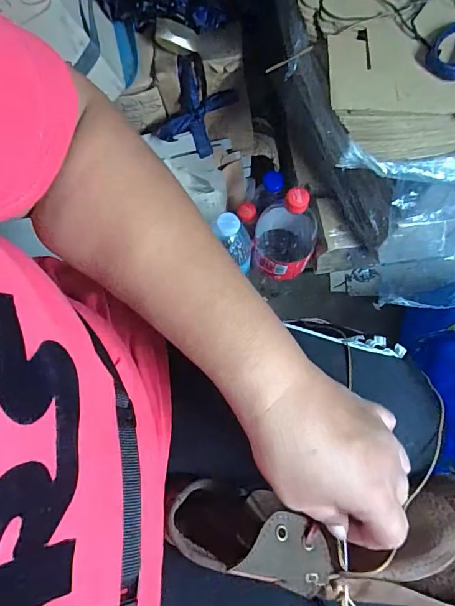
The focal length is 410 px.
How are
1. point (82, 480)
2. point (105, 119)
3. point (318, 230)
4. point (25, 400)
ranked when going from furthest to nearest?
1. point (318, 230)
2. point (105, 119)
3. point (82, 480)
4. point (25, 400)

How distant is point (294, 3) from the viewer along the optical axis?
0.406 meters

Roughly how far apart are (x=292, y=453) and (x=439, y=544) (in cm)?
13.3

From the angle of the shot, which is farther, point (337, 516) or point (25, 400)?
point (337, 516)

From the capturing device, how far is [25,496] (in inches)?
5.69

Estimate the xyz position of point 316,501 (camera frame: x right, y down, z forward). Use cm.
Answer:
(4.9, 10.8, 22.3)

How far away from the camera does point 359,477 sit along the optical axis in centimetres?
21.5

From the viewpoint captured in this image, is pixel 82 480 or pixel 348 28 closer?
pixel 82 480

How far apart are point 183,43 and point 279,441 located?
473 millimetres

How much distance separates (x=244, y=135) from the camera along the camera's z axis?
0.607 m

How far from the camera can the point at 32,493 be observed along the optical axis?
0.147m

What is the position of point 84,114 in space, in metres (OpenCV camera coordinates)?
(-0.077, -0.103, 0.228)

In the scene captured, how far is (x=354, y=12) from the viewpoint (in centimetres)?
38.5

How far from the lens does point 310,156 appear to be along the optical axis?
0.602 metres

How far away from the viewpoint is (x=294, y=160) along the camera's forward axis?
0.617 m

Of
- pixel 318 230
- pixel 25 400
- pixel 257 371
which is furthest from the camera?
pixel 318 230

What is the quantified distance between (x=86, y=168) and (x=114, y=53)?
38.4 centimetres

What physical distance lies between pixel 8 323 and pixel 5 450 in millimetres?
43

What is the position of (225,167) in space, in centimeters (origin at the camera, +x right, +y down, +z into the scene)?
(-0.2, -20.7, 62.8)

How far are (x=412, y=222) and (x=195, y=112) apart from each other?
1.002ft

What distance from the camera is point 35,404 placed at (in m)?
0.152

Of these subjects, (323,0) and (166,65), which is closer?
(323,0)

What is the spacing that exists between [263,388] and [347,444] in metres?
0.056
